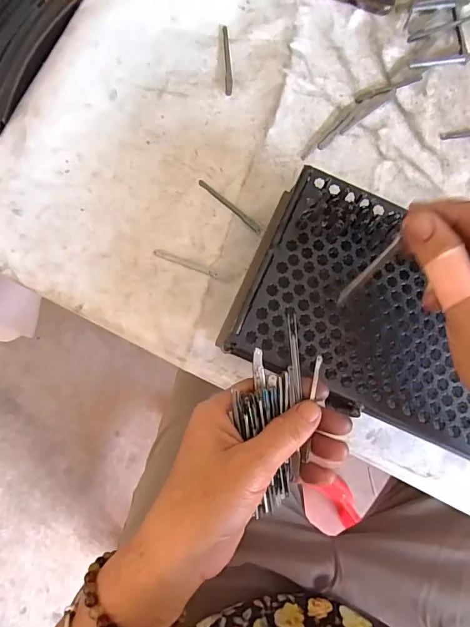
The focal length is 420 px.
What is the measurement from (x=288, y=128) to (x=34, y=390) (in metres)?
0.78

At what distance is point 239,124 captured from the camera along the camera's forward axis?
1.210ft

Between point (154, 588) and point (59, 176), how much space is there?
30.5 centimetres

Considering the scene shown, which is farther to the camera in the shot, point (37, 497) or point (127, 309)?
point (37, 497)

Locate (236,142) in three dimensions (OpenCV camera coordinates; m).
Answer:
(0.001, -0.147, 0.365)

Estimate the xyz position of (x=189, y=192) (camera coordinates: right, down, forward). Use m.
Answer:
(-0.038, -0.102, 0.358)

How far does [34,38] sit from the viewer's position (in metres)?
0.36

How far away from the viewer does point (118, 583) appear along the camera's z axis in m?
0.21

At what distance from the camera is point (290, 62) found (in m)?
0.38

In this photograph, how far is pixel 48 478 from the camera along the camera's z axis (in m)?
0.89

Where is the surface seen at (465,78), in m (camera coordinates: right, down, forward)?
(0.218, -0.222, 0.402)

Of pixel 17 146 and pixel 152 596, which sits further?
pixel 17 146

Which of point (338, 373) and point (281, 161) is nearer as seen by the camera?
point (338, 373)

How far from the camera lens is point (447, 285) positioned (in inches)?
8.22

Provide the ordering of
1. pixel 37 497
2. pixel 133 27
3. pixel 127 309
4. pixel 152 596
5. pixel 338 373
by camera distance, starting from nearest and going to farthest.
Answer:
pixel 152 596
pixel 338 373
pixel 127 309
pixel 133 27
pixel 37 497

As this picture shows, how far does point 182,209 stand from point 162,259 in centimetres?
4.6

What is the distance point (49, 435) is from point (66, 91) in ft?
2.44

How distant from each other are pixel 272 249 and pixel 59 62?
0.25 m

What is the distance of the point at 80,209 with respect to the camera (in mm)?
349

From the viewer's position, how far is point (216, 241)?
351 millimetres

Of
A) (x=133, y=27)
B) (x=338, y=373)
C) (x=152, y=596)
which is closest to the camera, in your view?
(x=152, y=596)

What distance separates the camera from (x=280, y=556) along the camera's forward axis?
370mm

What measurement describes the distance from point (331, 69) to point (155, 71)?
0.521 ft
